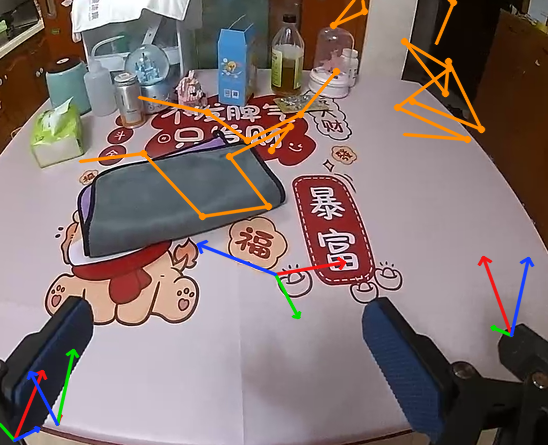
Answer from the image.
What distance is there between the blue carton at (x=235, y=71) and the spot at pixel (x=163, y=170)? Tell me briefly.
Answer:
Estimated: 283mm.
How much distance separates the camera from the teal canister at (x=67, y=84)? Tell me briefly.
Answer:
Estimated at 569mm.
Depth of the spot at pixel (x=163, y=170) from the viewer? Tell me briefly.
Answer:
I'd say 518mm.
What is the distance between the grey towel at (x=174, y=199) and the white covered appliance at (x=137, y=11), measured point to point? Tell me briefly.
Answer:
Just about 445mm.
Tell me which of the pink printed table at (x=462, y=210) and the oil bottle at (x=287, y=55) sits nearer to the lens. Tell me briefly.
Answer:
I'd say the pink printed table.
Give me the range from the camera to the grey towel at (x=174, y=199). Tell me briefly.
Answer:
Estimated at 470mm.
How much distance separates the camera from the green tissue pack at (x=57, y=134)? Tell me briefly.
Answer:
The camera is 495mm from the green tissue pack at (x=57, y=134).
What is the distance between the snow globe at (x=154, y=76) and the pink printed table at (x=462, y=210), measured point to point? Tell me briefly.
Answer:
Just about 685mm.
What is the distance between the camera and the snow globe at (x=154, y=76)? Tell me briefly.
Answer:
Depth: 612mm.
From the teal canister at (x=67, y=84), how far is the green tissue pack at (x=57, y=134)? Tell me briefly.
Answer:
I'd say 170mm.
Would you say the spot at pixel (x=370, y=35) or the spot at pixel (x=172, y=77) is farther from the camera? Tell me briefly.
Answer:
The spot at pixel (x=370, y=35), it's more distant.
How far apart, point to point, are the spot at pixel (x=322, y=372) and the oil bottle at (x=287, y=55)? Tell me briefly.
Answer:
636mm or so.
